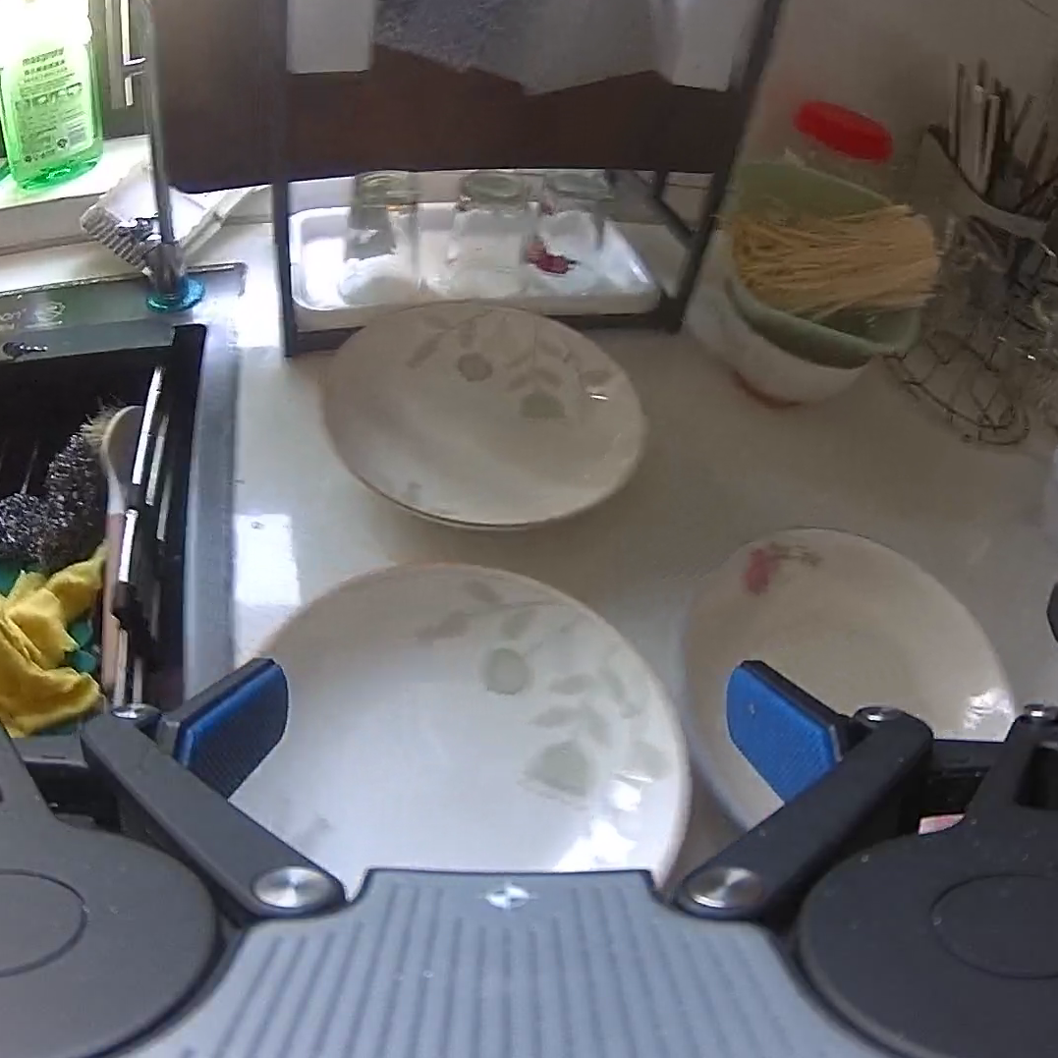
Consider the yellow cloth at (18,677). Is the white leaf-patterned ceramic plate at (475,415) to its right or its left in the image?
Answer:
right
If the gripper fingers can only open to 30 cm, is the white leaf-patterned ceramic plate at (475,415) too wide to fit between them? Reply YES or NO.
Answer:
NO
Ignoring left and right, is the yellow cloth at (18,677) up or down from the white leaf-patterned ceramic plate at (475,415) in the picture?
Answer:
down
